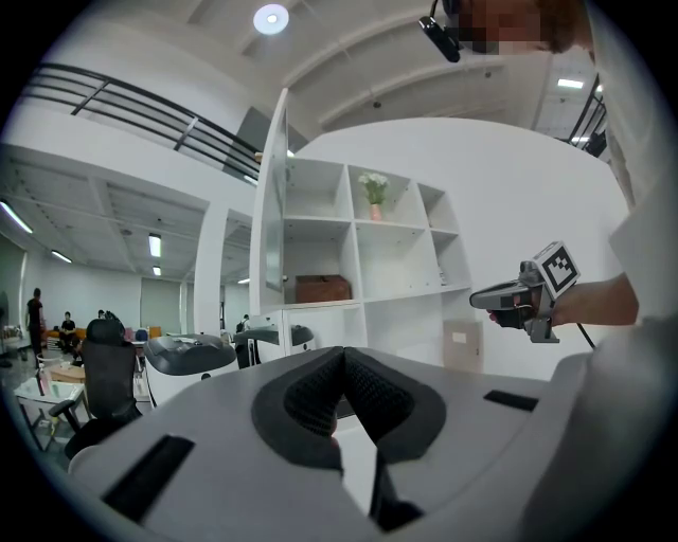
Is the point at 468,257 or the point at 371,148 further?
the point at 371,148

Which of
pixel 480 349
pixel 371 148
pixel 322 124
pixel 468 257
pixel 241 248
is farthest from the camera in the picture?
pixel 322 124

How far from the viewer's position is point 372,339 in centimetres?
122.0

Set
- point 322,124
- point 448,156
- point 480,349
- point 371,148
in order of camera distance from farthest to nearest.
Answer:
point 322,124 > point 371,148 > point 448,156 > point 480,349

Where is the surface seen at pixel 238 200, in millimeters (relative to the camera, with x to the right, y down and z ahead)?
(-1231, -820, 1656)

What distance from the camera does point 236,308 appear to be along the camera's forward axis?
15.554 ft

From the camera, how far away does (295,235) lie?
0.684m

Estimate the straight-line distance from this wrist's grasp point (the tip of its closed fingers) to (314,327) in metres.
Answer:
1.575

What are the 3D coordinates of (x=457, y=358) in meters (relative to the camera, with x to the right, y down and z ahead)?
(0.675, 0.525, 0.739)

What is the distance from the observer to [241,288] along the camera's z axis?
483.6 cm

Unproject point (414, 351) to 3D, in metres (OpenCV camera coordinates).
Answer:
(0.437, 0.498, 0.840)

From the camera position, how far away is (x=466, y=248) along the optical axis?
869 millimetres

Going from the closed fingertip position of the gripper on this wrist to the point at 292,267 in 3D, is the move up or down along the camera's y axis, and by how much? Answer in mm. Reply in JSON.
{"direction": "up", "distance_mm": 59}

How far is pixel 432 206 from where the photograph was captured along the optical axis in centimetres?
100.3

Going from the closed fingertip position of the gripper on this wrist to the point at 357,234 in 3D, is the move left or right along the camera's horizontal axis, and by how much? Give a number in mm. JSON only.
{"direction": "right", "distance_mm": 70}

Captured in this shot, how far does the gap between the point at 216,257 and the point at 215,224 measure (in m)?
0.358

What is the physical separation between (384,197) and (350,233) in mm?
316

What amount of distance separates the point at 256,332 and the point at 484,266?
1729 millimetres

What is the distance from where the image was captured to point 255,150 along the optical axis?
206.9 cm

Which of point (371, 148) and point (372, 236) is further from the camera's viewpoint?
point (371, 148)

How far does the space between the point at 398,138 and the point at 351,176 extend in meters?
1.246

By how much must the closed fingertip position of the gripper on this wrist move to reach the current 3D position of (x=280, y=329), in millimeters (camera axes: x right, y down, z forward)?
(-203, 144, 368)

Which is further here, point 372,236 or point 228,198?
point 228,198

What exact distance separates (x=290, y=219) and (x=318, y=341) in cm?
131.5

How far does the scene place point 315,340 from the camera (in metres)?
1.514

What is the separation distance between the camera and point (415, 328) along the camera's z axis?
3.438 ft

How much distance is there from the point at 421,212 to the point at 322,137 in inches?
91.48
